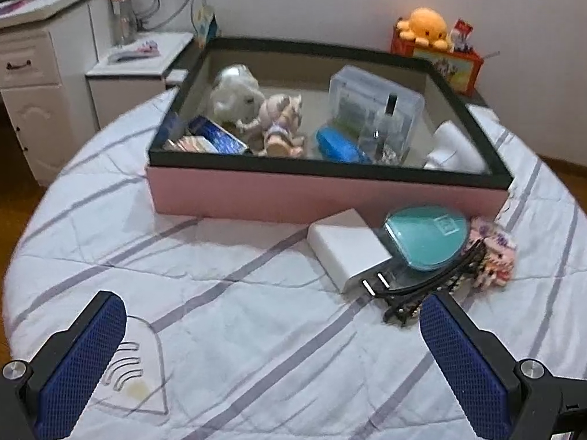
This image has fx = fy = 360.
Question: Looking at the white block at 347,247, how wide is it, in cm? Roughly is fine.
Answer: Maybe 4 centimeters.

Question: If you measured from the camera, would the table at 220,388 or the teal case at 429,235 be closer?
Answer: Should be the table.

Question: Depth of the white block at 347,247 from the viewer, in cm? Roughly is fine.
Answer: Maybe 23 centimeters.

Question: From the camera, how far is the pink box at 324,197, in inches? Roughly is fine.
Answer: Looks like 10 inches.

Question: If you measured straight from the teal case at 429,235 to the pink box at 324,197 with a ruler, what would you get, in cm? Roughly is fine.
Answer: My estimate is 8 centimeters.

